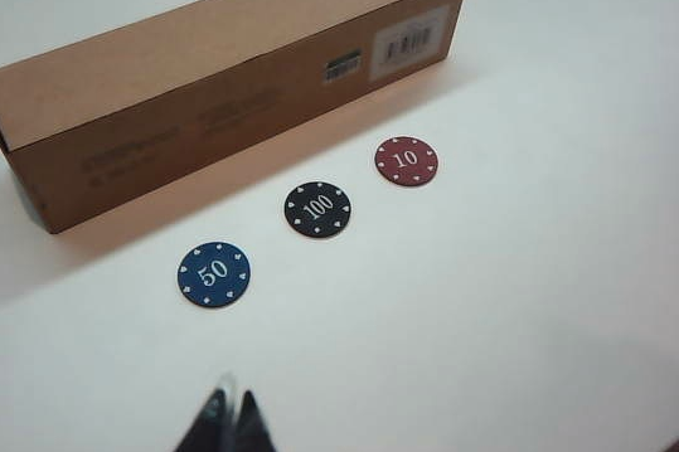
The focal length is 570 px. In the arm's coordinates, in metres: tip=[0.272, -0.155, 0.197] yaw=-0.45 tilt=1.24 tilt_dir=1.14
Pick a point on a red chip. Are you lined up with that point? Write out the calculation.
Red chip: pixel (405, 160)
Where the gripper would land if lowered vertically: below the image
Error right in the image ≈ 0.072 m
Error up in the image ≈ 0.212 m
Image right, in the arm's axes = (cos(yaw), sin(yaw)) = (cos(-0.45), sin(-0.45)) = (0.900, -0.435)
Image up, in the arm's axes = (-sin(yaw), cos(yaw)) = (0.435, 0.900)
Move = error right × image right + error up × image up = 0.072 × (0.900, -0.435) + 0.212 × (0.435, 0.900) = (0.157, 0.159) m
Target = tip + move = (0.272, -0.155) + (0.157, 0.159) = (0.429, 0.004) m
Length of the move = √(0.157² + 0.159²) = 0.223 m
Lined up (within 0.02 m)? 0.223 ≥ 0.02, so no
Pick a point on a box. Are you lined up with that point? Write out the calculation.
Box: pixel (214, 71)
Where the gripper would land if lowered vertically: below the image
Error right in the image ≈ -0.036 m
Error up in the image ≈ 0.210 m
Image right, in the arm's axes = (cos(yaw), sin(yaw)) = (cos(-0.45), sin(-0.45)) = (0.900, -0.435)
Image up, in the arm's axes = (-sin(yaw), cos(yaw)) = (0.435, 0.900)
Move = error right × image right + error up × image up = -0.036 × (0.900, -0.435) + 0.210 × (0.435, 0.900) = (0.059, 0.205) m
Target = tip + move = (0.272, -0.155) + (0.059, 0.205) = (0.331, 0.050) m
Length of the move = √(0.059² + 0.205²) = 0.213 m
Lined up (within 0.02 m)? 0.213 ≥ 0.02, so no
